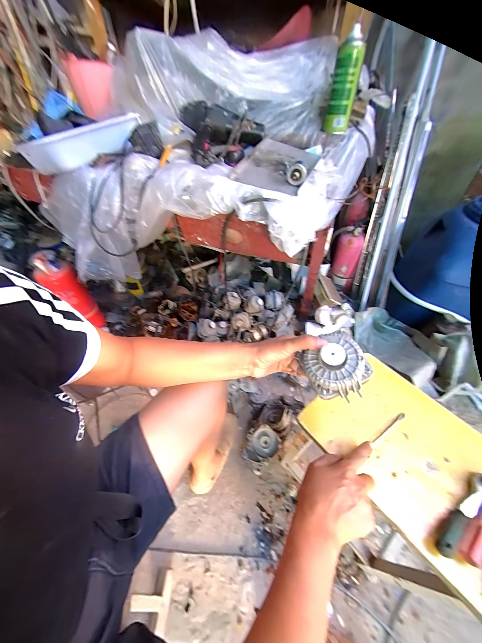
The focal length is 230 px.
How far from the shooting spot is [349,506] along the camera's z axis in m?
0.30

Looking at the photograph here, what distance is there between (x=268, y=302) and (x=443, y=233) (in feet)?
2.26

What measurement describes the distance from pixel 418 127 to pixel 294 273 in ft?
2.16

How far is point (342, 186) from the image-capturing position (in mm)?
630

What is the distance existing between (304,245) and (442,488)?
0.50 metres

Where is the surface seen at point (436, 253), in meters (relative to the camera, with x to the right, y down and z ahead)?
(0.726, -0.253, 0.860)

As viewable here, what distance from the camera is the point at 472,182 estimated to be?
0.96 meters

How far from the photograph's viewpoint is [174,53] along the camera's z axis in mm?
634

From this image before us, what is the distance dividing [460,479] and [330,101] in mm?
840

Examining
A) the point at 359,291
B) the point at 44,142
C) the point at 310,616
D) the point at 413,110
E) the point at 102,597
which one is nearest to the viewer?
the point at 310,616

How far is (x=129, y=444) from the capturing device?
0.40 meters

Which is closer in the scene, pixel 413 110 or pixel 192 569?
pixel 192 569

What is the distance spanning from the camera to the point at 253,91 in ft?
2.23

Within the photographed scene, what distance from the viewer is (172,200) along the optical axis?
1.840 ft

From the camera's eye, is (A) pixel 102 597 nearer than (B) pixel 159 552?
Yes

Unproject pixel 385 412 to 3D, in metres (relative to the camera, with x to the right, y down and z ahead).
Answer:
(0.273, 0.172, 0.436)

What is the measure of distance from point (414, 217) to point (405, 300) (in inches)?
19.94

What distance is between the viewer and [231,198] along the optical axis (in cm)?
51.6

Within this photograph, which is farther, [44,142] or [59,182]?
[59,182]

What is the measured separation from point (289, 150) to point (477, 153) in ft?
2.83

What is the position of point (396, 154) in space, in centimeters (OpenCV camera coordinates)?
(57.5, -62.0, 85.7)

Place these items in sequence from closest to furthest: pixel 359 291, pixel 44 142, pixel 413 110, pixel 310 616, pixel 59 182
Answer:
1. pixel 310 616
2. pixel 44 142
3. pixel 59 182
4. pixel 413 110
5. pixel 359 291

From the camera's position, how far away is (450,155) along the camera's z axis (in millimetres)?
951
